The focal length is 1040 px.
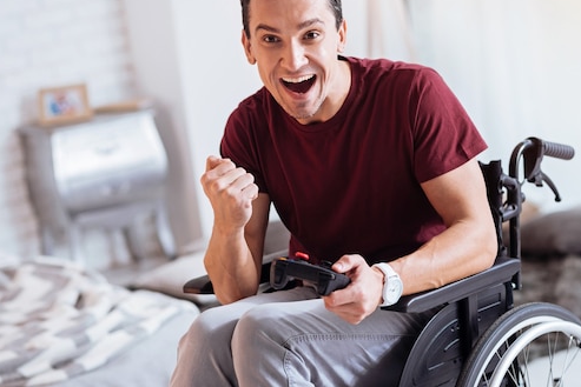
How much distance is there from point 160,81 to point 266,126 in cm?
289

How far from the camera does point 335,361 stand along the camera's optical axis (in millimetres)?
1708

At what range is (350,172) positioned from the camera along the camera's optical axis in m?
1.90

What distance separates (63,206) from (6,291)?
1.34m

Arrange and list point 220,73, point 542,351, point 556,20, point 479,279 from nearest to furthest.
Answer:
point 479,279
point 542,351
point 556,20
point 220,73

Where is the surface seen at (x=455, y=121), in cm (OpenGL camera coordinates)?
(29, 13, -182)

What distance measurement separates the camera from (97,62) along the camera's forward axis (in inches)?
195

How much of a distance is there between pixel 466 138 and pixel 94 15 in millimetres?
3426

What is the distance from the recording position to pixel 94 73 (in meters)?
4.95

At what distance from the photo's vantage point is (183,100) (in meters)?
4.68

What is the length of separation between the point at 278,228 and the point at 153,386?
1.61 feet

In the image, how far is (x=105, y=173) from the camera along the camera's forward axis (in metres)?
4.50

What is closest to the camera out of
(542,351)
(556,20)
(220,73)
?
(542,351)

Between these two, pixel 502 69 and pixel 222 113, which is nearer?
pixel 502 69

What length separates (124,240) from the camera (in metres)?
5.06

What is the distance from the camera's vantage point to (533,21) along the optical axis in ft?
12.8

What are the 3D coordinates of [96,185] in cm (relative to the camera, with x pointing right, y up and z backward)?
(-84, 4, -449)

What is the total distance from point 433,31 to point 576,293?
1.39 meters

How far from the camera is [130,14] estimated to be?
4.93 metres

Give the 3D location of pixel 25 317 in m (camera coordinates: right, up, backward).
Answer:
(-0.74, -0.34, -2.88)

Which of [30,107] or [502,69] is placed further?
[30,107]

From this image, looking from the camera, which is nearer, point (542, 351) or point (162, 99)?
point (542, 351)

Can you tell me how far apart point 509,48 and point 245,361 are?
2.61m
